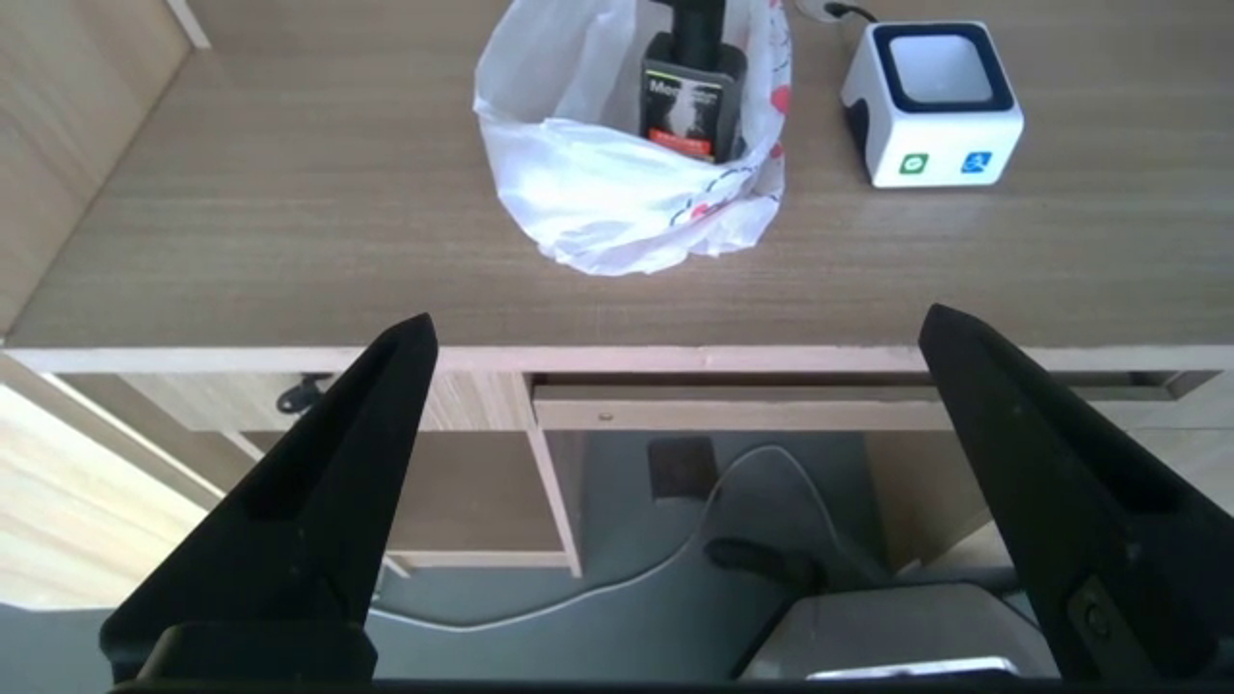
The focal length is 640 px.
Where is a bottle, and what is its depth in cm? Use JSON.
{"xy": [691, 64], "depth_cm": 39.0}
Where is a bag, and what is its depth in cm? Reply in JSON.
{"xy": [623, 205], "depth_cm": 39.0}
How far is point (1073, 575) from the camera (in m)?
0.086
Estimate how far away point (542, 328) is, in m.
0.406
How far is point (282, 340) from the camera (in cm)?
40.0
